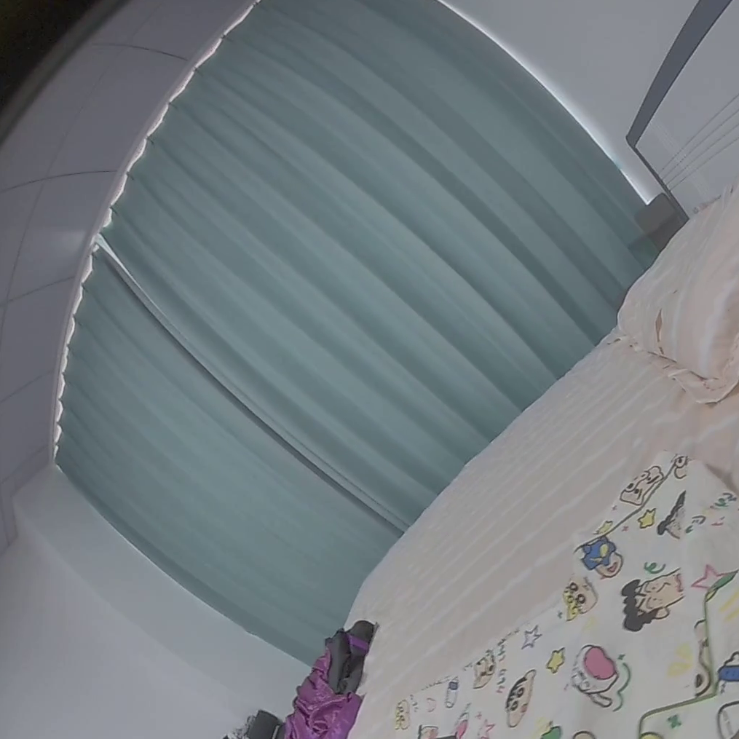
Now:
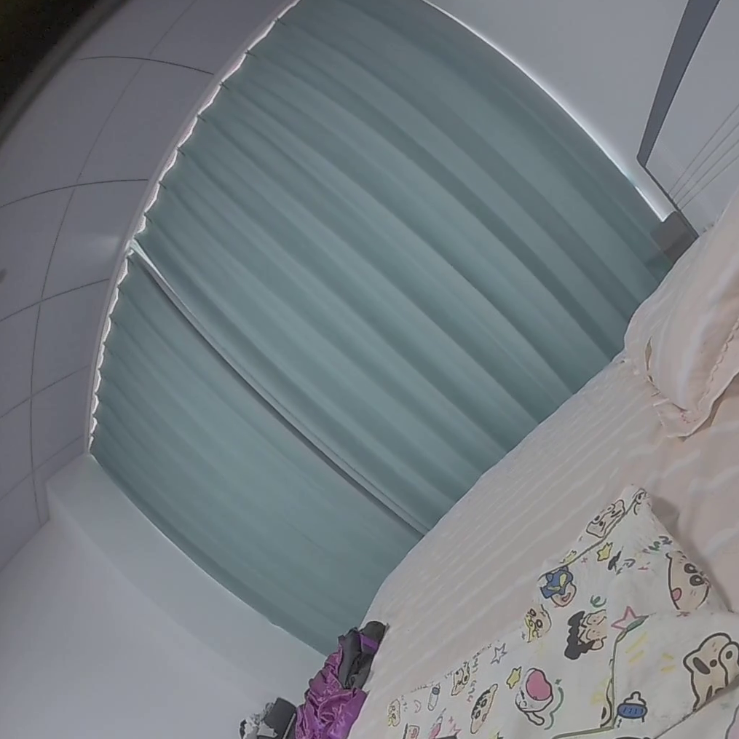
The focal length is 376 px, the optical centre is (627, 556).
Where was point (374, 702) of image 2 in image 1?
[374, 706]
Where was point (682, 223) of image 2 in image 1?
[670, 205]
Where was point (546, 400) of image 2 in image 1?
[528, 387]
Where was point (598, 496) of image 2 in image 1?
[622, 467]
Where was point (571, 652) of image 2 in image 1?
[632, 624]
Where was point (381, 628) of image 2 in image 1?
[370, 628]
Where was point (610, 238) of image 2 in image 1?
[593, 221]
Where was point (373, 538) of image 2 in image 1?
[353, 539]
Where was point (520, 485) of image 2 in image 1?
[517, 468]
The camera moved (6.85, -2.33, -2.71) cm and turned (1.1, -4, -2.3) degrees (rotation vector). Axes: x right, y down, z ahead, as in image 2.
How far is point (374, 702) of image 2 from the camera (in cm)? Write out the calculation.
In image 1: (374, 706)
Lens distortion: too large to triangulate
Depth ≈ 64.2 cm
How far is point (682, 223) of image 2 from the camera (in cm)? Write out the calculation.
In image 1: (670, 205)
Lens distortion: too large to triangulate
Depth ≈ 95.1 cm
